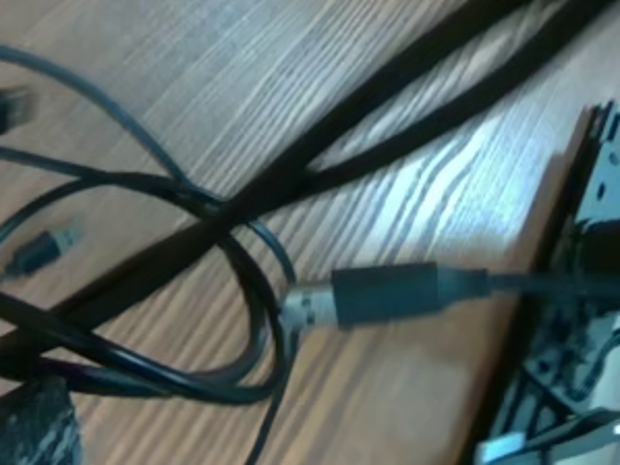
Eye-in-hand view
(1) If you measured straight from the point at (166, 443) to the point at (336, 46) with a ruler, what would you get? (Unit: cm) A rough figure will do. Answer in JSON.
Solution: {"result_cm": 24}
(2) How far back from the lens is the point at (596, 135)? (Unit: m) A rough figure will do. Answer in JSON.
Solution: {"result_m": 0.50}
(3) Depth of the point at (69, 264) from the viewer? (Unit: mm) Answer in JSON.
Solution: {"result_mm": 314}
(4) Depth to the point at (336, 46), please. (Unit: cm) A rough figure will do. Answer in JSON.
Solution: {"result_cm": 41}
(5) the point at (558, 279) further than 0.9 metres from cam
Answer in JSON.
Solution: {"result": false}
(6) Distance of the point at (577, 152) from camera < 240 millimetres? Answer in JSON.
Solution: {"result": false}
